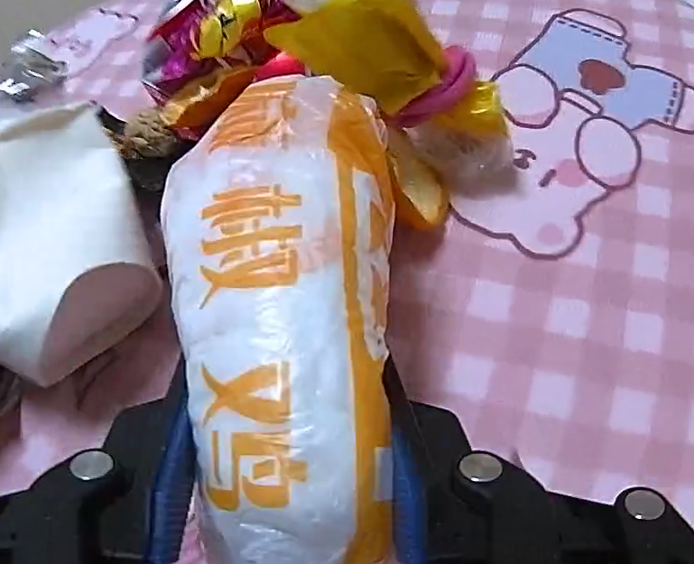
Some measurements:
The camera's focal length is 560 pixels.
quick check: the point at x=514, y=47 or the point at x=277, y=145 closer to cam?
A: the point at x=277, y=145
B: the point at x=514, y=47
A
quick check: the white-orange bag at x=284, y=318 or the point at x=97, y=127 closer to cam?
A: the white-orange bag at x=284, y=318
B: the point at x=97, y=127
A
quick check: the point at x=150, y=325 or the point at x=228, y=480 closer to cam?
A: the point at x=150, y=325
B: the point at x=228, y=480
B
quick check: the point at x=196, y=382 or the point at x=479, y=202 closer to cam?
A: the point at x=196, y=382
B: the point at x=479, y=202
A
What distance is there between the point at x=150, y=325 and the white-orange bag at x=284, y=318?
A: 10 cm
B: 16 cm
A
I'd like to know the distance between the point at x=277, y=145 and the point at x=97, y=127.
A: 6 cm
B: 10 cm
B
